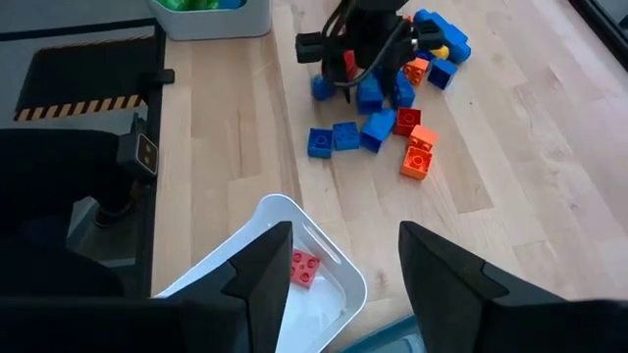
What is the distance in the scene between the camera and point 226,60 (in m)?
0.515

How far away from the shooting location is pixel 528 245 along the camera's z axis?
1.224ft

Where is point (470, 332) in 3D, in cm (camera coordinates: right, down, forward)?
(3.2, 3.2, 6.5)

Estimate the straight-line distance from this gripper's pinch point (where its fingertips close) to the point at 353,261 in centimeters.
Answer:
27.2

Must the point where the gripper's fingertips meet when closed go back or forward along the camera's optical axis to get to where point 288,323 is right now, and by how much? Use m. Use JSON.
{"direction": "forward", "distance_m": 0.230}

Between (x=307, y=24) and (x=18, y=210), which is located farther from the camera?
(x=18, y=210)

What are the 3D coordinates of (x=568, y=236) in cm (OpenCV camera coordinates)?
(30.3, 7.0, 37.7)

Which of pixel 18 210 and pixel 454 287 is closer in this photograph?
pixel 454 287

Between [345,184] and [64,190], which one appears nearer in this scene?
[345,184]

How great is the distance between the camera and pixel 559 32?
1.758 feet

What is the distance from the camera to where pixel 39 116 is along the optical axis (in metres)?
1.513

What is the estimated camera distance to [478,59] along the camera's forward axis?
1.676ft

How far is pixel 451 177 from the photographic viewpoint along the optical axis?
1.363 ft

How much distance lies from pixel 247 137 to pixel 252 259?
0.386 metres

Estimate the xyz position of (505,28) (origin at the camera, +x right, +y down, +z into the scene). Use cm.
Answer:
(32.8, -25.7, 54.3)

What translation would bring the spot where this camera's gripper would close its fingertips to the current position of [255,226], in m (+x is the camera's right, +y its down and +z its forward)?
(-0.076, 0.035, 0.238)

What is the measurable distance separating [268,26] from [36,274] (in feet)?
2.159

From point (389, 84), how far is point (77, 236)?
120.7 centimetres

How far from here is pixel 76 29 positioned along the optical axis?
183.2 cm

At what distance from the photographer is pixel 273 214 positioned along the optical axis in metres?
0.339

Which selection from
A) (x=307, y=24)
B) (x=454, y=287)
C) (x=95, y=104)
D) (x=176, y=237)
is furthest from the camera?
(x=95, y=104)

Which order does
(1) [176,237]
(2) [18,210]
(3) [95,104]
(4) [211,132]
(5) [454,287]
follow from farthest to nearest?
(3) [95,104] > (2) [18,210] > (4) [211,132] > (1) [176,237] > (5) [454,287]

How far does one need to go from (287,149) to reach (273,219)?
0.123m

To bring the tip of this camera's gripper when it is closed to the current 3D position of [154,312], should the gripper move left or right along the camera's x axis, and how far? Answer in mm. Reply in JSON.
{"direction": "left", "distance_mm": 29}

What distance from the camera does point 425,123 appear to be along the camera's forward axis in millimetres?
455

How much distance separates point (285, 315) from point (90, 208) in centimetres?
114.0

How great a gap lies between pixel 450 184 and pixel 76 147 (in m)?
0.802
